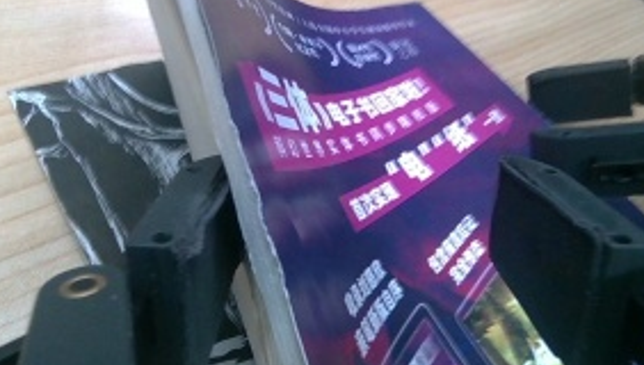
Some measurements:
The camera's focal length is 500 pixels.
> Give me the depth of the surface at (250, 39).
Close to 0.143 m.
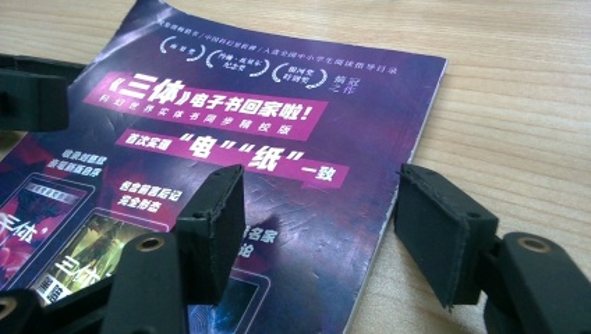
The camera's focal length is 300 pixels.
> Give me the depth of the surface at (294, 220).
Close to 0.107 m.
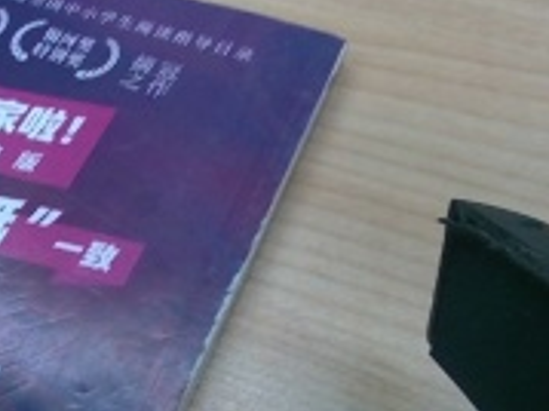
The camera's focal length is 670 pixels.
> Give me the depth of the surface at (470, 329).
Close to 0.095 m.
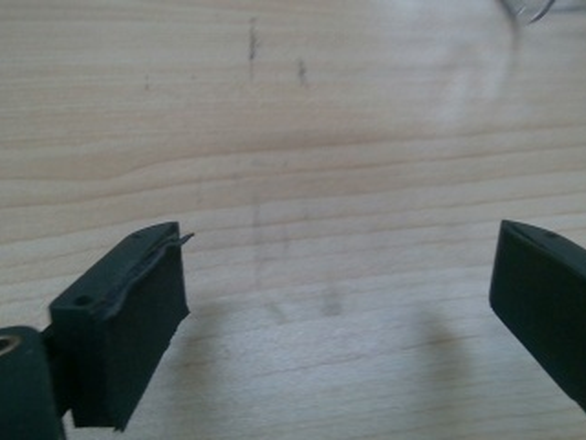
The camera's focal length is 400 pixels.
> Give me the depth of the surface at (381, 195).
Close to 0.137 m.
